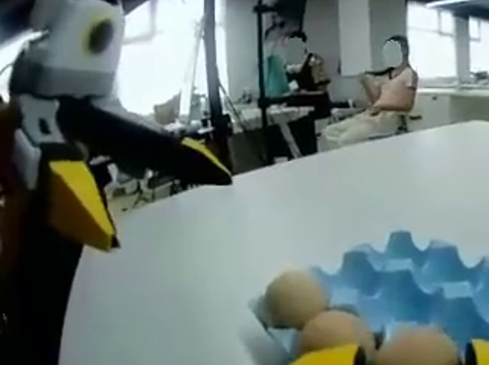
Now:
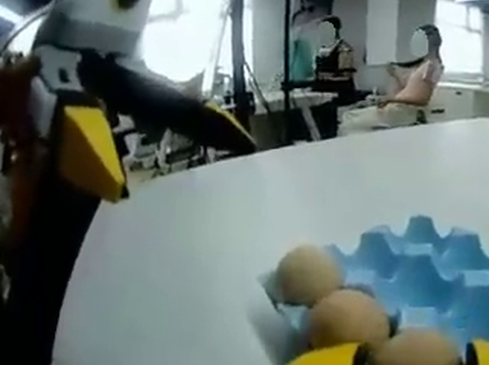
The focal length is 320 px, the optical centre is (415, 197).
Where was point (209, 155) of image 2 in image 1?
[190, 185]
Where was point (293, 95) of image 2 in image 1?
[270, 111]
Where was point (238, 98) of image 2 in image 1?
[215, 120]
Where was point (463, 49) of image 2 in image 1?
[437, 53]
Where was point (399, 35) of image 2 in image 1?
[372, 44]
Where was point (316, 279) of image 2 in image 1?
[302, 303]
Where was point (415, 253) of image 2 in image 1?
[396, 269]
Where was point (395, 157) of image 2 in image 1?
[373, 171]
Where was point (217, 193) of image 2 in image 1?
[201, 219]
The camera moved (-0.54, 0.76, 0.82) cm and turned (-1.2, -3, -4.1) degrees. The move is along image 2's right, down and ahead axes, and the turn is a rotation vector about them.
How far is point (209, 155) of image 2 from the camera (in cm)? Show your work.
In image 1: (190, 185)
Lens distortion: too large to triangulate
Estimated depth ≈ 158.5 cm
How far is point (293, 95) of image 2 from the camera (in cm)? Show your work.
In image 1: (270, 111)
Lens distortion: too large to triangulate
Estimated depth ≈ 188.1 cm
